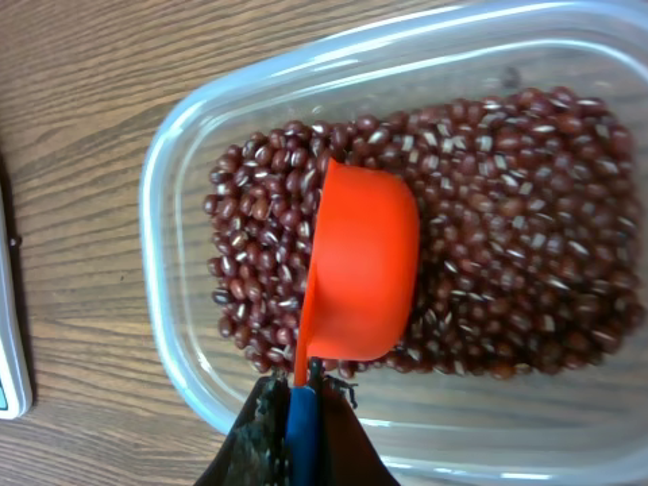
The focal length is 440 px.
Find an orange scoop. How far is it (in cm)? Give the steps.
Position in the image: (366, 235)
Edges: (348, 358), (378, 171)
Size in the image = √((378 − 348)² + (358 − 171)²) = 189 px
True size ≈ 5.9 cm
Depth = focal length × true size ÷ size in the image = 440 × 5.9 ÷ 189 = 13.7 cm
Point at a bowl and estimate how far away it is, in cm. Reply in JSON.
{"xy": [604, 424], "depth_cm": 16.1}
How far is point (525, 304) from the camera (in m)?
0.141
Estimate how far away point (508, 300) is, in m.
0.145
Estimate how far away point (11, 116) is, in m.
0.283
